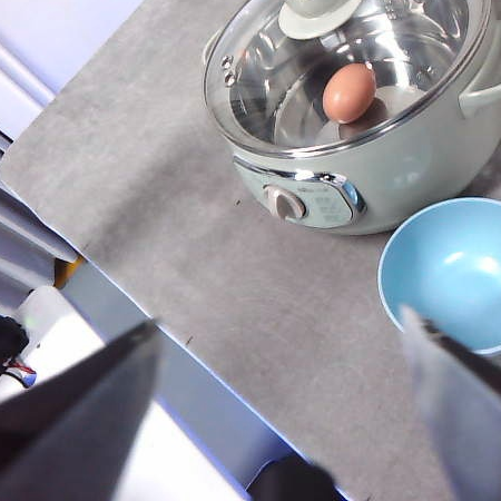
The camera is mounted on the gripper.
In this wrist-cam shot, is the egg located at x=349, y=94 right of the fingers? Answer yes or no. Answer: Yes
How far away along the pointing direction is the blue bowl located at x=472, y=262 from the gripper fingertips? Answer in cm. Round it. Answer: 24
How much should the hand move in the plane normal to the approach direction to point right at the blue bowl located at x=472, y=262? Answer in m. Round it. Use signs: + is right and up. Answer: [0.15, -0.09]
